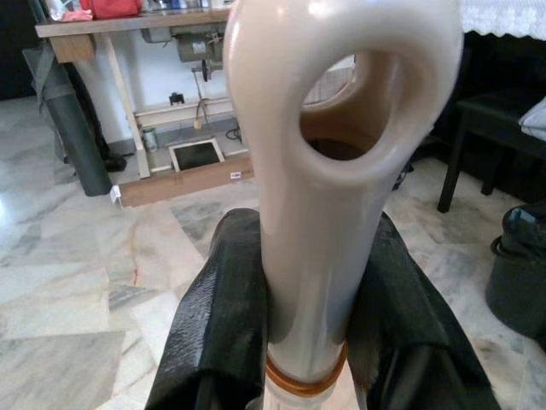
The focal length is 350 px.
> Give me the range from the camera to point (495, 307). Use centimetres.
95.0 centimetres
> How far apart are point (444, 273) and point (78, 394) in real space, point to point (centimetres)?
106.9 centimetres
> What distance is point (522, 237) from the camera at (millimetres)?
857 millimetres
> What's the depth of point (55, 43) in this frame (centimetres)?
122.5 centimetres
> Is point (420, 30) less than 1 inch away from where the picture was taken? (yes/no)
No
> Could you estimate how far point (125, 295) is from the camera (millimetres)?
1078 millimetres
